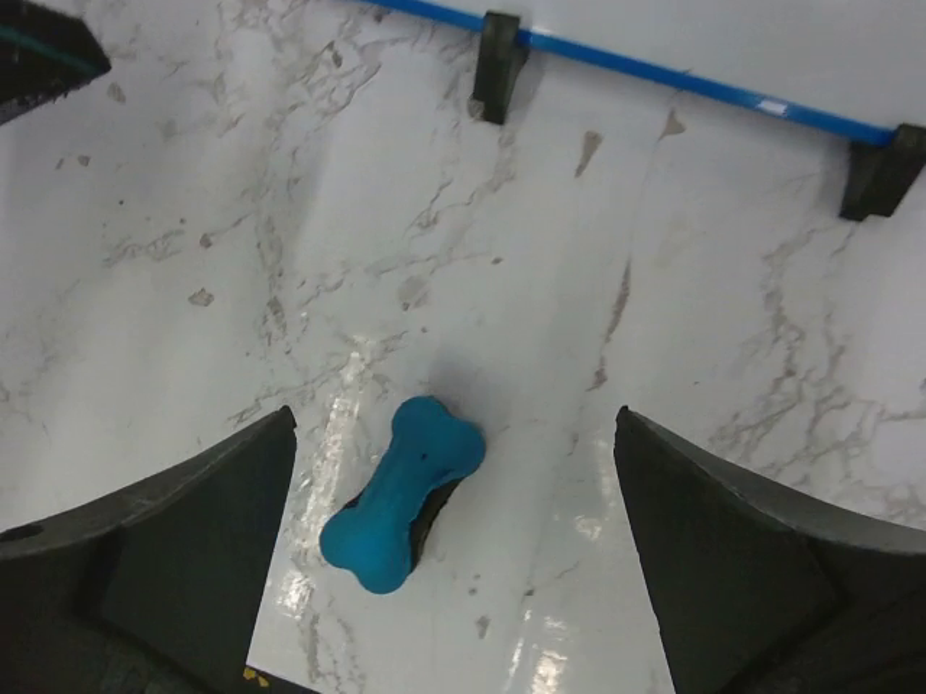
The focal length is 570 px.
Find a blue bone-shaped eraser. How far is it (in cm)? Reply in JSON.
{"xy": [374, 538], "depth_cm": 19.5}
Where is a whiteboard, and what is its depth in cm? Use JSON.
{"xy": [837, 65], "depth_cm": 19.3}
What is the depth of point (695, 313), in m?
0.23
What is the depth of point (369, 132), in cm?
24.5
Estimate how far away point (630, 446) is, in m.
0.14
